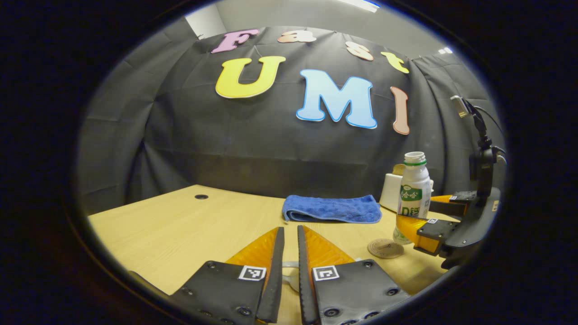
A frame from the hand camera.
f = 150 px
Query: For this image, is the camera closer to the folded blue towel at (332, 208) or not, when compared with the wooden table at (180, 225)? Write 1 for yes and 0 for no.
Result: 0
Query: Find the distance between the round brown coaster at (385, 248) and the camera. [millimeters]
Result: It's roughly 242 millimeters from the lens.
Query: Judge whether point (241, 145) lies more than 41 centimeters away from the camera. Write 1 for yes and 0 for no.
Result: 1
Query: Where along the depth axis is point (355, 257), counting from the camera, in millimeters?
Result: 235 millimeters from the camera.
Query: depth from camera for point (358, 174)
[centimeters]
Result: Maybe 69.3 centimeters.
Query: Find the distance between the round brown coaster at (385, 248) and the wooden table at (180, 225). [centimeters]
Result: Close to 52.9 centimeters.
